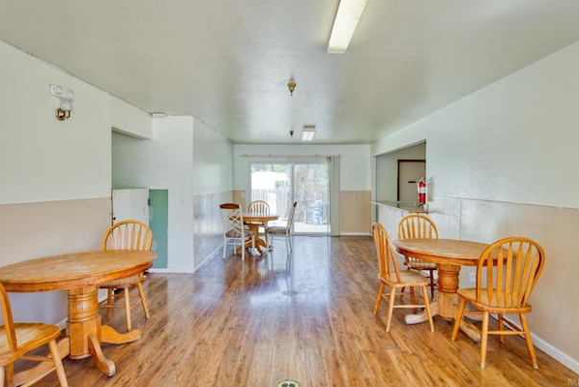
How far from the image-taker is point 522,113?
9.20 ft

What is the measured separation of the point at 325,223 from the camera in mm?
8111

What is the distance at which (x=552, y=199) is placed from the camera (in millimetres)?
2496

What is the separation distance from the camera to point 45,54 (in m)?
2.51

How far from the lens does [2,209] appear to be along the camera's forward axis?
2312 millimetres

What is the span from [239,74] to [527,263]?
8.92 feet

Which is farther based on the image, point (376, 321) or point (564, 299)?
point (376, 321)

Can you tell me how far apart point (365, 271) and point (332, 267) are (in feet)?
1.74

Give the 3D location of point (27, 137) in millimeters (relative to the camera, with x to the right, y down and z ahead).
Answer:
(-2034, -433, 2506)

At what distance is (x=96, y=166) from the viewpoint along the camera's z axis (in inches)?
130

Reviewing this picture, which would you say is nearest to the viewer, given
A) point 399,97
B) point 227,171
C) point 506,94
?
point 506,94

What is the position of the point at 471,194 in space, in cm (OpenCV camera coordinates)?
(204, 1, 359)

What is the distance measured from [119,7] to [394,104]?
3238 millimetres

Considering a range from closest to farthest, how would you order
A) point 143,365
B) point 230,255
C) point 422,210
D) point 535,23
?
1. point 535,23
2. point 143,365
3. point 422,210
4. point 230,255

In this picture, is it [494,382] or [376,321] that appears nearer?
[494,382]

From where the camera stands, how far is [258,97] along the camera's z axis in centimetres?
366

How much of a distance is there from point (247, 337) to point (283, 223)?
558 centimetres

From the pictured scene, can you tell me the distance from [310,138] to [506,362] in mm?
5077

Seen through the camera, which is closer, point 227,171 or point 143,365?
point 143,365

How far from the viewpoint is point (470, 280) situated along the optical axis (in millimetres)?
3534

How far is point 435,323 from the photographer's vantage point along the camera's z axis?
10.0 ft

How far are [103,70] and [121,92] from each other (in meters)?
0.73

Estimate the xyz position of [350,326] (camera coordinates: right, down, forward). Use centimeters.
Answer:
(56, 122, 295)
